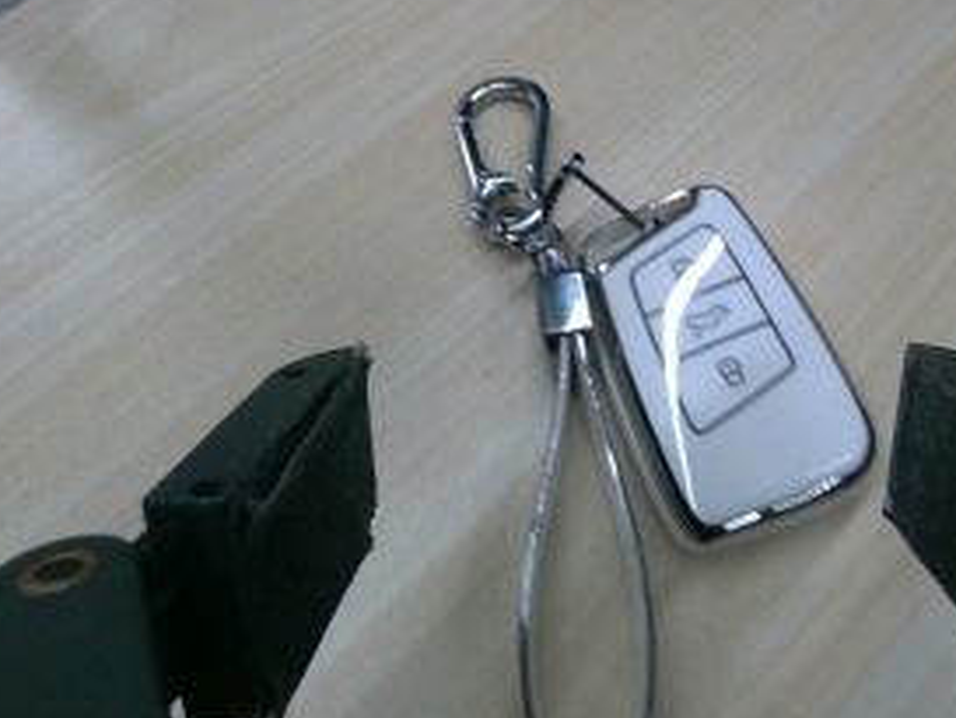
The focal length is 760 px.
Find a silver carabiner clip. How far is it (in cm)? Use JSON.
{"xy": [509, 204], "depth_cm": 16.2}
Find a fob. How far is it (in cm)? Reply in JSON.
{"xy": [737, 404], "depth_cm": 13.4}
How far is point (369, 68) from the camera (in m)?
0.184
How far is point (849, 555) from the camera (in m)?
0.135
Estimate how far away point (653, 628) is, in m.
0.127
